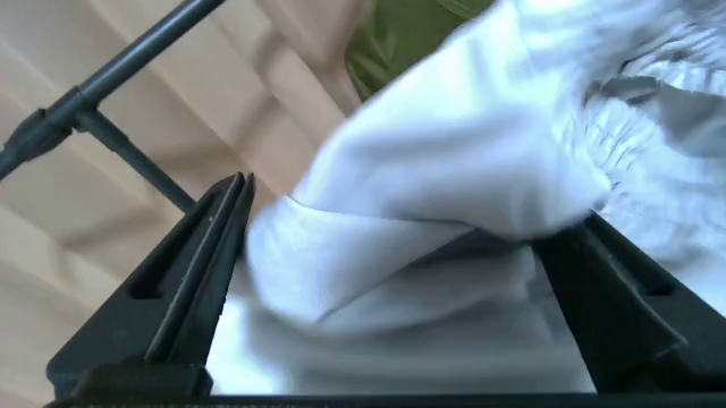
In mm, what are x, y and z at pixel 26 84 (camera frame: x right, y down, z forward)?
(-428, -154, 467)

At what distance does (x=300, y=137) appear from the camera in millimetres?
655

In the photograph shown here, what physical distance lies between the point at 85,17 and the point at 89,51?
45mm

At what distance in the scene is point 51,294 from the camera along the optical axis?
0.60 metres

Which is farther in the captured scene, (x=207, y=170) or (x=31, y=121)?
(x=207, y=170)

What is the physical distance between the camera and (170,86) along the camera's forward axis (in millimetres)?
574

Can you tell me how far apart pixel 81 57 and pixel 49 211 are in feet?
0.74

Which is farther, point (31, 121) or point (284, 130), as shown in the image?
point (284, 130)

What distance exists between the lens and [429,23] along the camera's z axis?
1.664ft

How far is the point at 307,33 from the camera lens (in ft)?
1.94

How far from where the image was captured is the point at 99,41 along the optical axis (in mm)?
498

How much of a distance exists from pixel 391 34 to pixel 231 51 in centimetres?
23.5

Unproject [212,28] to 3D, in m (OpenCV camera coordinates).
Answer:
(-0.211, -0.248, 0.519)

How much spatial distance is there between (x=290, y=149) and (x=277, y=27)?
0.700ft

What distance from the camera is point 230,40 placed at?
524 millimetres

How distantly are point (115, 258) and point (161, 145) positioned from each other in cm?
20.3

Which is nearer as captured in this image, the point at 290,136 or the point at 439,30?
the point at 439,30

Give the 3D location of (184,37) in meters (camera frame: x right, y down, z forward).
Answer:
(-0.254, -0.239, 0.526)

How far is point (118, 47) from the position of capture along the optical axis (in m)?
0.52

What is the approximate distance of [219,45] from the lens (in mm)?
539

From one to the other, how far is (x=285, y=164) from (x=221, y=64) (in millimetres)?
202
